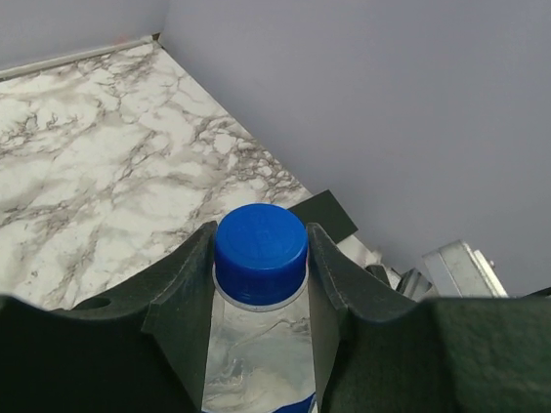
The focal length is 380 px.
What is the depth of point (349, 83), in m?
0.67
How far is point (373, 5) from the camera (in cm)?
58.8
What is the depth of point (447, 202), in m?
0.68
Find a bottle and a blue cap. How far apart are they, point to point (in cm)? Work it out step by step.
Bottle: at (262, 281), depth ~ 11.8 cm
Blue cap: at (260, 257), depth ~ 11.8 cm
Difference in the image plane ~ 0.8 cm
Depth difference = 11.8 - 11.8 = 0.0 cm
Distance = sqrt(difference in the image plane**2 + depth difference**2) = sqrt(0.8**2 + 0.0**2) = 0.8 cm
